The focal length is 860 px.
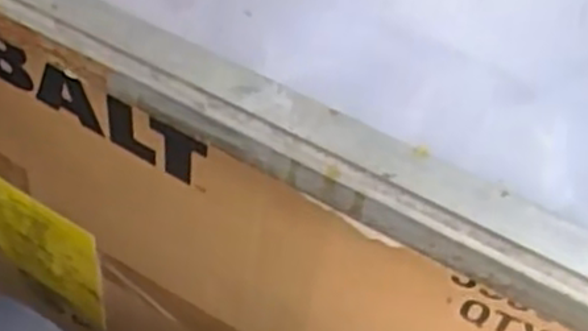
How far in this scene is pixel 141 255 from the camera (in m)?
0.638

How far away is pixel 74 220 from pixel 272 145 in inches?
11.73

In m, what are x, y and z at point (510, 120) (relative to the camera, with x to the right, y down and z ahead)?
(0.147, -0.031, 0.598)

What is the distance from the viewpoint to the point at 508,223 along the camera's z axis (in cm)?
40.1

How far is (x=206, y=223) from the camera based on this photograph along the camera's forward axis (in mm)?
556

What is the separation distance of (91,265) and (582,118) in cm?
39.4

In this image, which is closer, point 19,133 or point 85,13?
point 85,13

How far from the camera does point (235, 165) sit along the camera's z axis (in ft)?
1.585

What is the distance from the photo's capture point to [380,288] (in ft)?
1.664

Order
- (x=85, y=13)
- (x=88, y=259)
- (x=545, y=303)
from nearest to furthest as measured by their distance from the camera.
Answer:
(x=545, y=303) → (x=85, y=13) → (x=88, y=259)

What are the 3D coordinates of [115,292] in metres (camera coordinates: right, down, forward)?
(-0.151, 0.106, 0.720)

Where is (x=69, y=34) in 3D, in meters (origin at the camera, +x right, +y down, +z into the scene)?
(-0.120, -0.069, 0.445)

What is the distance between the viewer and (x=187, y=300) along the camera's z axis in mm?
648

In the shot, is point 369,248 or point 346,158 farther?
point 369,248

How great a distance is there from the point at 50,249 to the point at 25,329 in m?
0.336

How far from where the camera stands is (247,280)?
0.589 meters

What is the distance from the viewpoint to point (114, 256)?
2.177 feet

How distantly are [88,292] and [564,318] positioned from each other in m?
0.469

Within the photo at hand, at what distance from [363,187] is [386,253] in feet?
0.271

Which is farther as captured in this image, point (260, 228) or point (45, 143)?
point (45, 143)

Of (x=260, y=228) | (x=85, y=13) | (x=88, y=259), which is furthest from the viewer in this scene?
(x=88, y=259)

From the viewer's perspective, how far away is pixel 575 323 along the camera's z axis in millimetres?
387

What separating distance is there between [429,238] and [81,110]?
0.245 m
